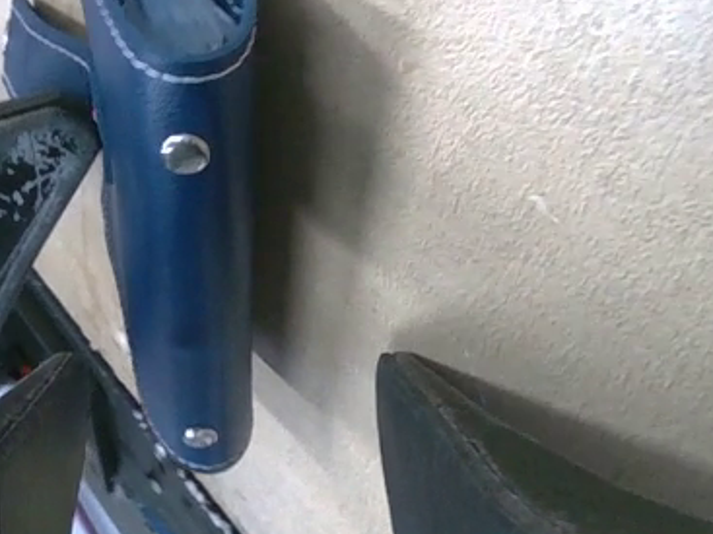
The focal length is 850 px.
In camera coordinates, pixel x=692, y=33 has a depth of 86 mm.
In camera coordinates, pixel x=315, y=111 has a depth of 139 mm.
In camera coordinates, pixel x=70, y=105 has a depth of 175 mm.
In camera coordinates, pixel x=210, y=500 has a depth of 284 mm.
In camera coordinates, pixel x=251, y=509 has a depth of 254 mm.
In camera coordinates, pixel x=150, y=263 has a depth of 134 mm.
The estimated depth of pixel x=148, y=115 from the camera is 114 mm.
